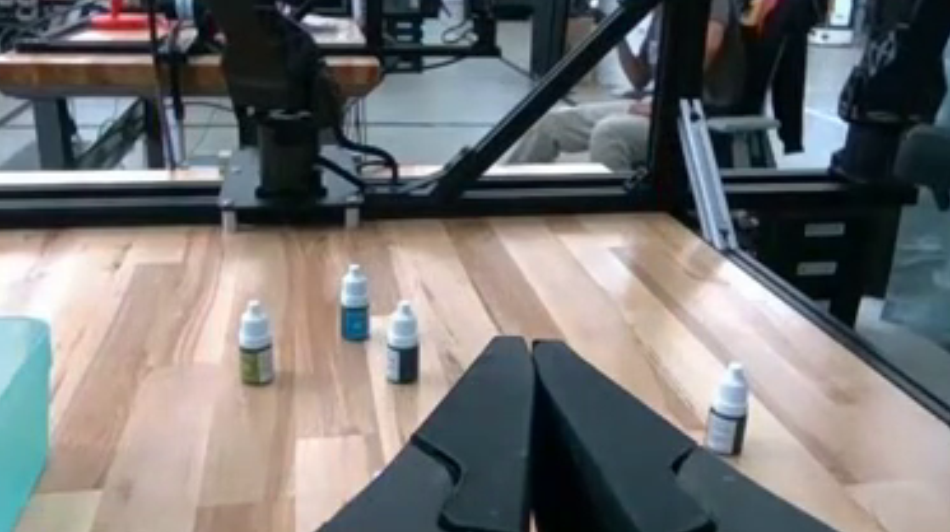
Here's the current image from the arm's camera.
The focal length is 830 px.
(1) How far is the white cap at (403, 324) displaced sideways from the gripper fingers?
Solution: 1.9 inches to the left
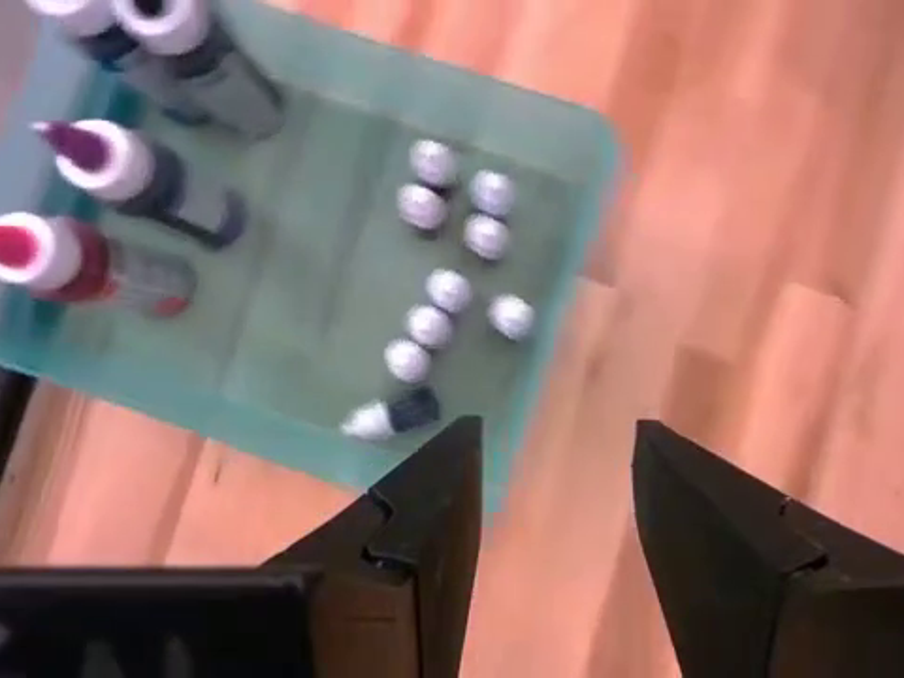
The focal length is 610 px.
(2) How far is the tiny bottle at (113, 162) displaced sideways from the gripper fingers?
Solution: 6.4 inches to the left
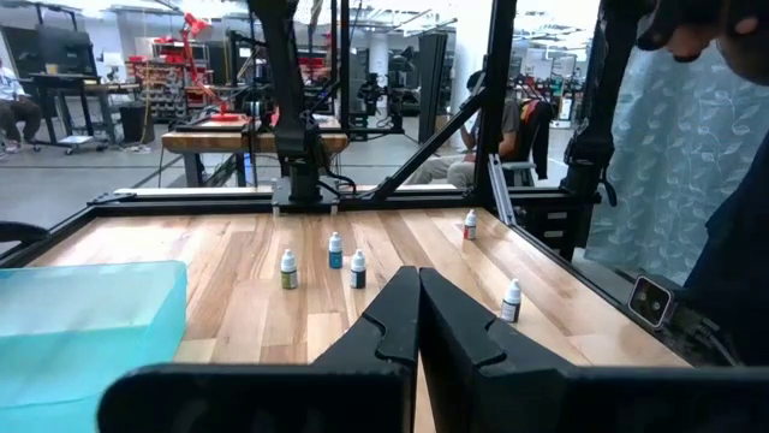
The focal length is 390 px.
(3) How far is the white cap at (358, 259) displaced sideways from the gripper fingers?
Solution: 1.9 inches to the left
